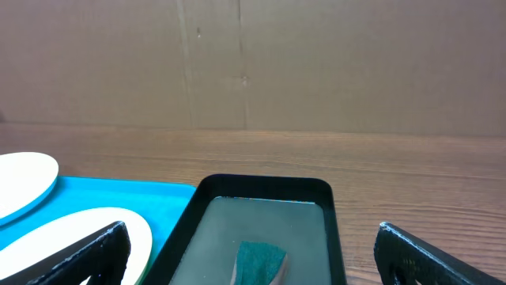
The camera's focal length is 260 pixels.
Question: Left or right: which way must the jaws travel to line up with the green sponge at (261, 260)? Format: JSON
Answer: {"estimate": "right"}

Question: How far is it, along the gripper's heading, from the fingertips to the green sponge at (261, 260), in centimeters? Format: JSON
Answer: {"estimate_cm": 11.8}

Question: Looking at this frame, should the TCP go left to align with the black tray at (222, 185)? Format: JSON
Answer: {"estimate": true}

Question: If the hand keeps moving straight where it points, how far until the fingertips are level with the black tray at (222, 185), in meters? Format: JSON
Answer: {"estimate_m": 0.258}

